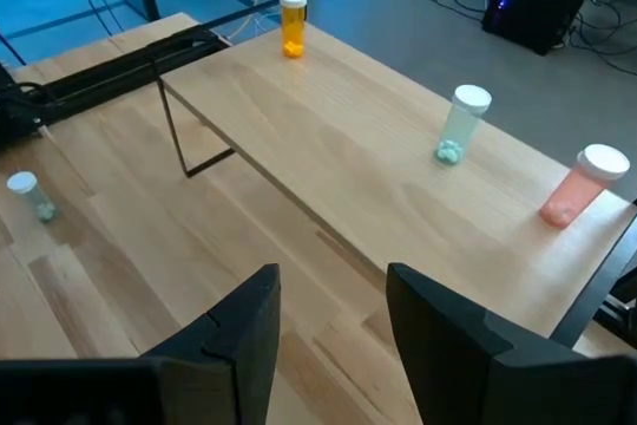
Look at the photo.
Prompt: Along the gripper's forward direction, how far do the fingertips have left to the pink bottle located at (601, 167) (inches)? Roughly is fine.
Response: 6 inches more.

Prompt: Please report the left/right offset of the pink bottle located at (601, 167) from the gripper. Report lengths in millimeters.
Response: Estimate: 178 millimeters to the right.

